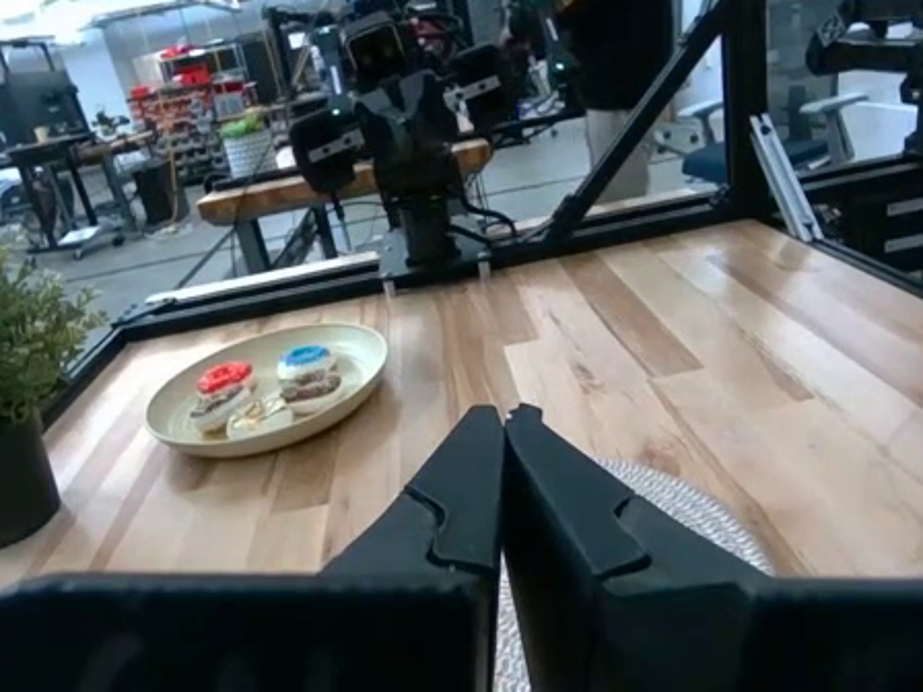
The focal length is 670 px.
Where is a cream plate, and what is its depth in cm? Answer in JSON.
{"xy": [357, 344], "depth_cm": 61.4}
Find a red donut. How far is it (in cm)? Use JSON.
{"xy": [229, 373], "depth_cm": 57.9}
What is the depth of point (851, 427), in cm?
37.6
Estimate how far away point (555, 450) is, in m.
0.088
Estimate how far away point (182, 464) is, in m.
0.500
